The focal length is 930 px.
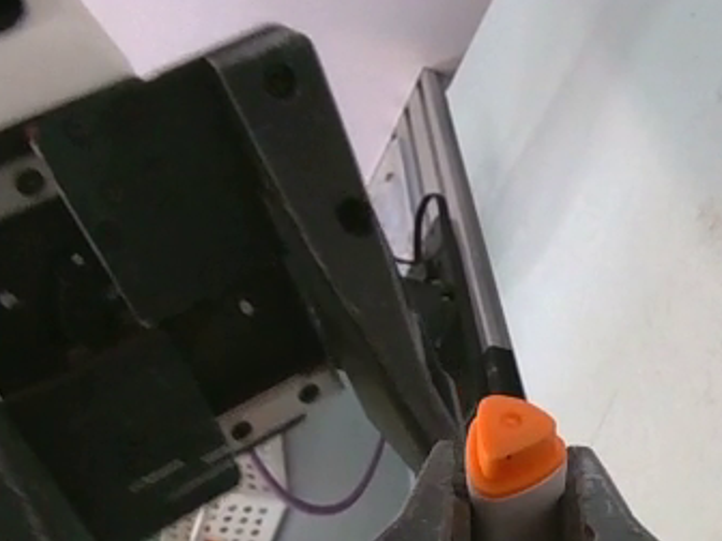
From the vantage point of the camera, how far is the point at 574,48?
58.7cm

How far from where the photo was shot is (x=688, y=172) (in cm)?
42.9

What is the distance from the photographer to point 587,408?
46.3 cm

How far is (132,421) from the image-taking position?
0.230m

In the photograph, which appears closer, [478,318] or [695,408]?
[695,408]

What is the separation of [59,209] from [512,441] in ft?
0.464

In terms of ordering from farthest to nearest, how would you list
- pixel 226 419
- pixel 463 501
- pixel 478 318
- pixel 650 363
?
pixel 478 318
pixel 650 363
pixel 226 419
pixel 463 501

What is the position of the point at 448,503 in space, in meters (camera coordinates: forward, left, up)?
(0.110, -0.011, -0.028)

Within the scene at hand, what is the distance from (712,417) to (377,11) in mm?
573

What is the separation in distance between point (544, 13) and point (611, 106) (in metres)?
0.152

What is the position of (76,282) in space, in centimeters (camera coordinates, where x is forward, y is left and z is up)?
(22.4, 6.3, -0.3)

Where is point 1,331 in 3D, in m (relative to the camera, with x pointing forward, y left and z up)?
(0.220, 0.078, -0.014)

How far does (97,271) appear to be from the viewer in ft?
0.738

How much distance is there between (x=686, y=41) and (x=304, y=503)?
58.6 centimetres

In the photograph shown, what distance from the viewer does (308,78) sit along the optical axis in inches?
8.22

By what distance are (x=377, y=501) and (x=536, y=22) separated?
14.70 inches

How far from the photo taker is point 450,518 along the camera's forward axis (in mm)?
104

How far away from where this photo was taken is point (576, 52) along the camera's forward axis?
0.581 m

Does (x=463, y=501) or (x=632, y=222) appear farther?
(x=632, y=222)

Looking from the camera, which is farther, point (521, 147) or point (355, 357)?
point (521, 147)

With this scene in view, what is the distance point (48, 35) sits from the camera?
215 mm

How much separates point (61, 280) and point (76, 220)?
15mm

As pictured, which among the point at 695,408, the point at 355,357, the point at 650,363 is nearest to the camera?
the point at 355,357
